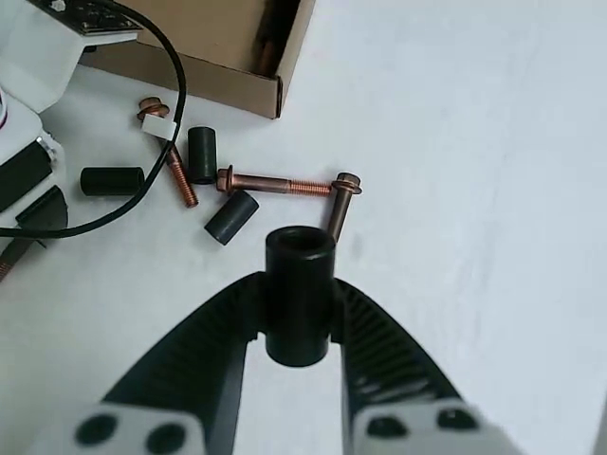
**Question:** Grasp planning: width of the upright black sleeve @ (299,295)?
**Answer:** 2.1cm, roughly.

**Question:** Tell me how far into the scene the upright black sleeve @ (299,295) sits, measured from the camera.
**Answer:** Looks like 11.8cm.

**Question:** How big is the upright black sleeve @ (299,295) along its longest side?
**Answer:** My estimate is 4.2cm.

